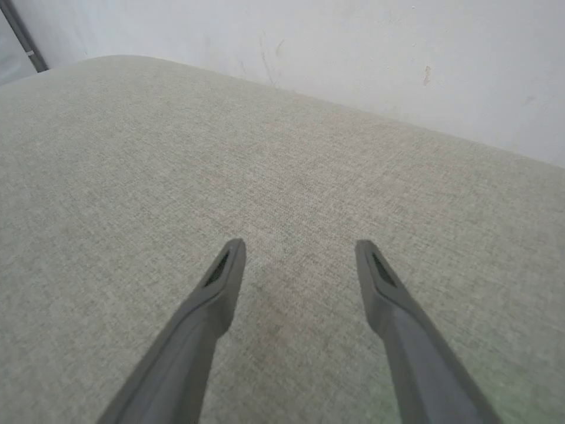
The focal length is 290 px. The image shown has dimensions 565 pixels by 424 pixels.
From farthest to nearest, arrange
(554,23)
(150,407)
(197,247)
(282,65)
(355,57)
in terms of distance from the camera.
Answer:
(282,65)
(355,57)
(554,23)
(197,247)
(150,407)

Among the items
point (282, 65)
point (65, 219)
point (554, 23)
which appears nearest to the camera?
point (65, 219)

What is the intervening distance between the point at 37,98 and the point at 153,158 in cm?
23.9

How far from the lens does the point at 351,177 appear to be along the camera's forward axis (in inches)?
7.43

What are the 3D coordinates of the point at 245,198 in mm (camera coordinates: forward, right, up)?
(180, -22, 8)

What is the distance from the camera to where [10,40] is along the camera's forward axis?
46.47 inches

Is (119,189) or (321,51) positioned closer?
(119,189)

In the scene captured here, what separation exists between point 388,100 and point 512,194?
9.32 inches

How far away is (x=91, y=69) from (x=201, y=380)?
485 millimetres

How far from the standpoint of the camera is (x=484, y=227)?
14.8 cm

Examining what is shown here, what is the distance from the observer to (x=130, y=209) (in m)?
0.179

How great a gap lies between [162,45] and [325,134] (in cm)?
59.7

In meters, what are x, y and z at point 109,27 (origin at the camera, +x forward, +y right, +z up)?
(0.776, -0.457, 0.488)

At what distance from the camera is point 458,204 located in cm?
16.2

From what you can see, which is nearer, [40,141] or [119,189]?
[119,189]

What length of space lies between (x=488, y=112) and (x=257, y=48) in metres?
0.349

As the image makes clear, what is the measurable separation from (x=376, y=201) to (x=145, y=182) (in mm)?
151

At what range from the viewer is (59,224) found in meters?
0.174

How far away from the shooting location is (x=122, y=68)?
0.407m

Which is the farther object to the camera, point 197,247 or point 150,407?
point 197,247

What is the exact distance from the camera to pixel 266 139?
23.4 cm

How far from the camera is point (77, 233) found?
167 mm

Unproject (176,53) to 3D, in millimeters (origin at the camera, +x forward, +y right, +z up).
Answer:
(630, -227, 339)
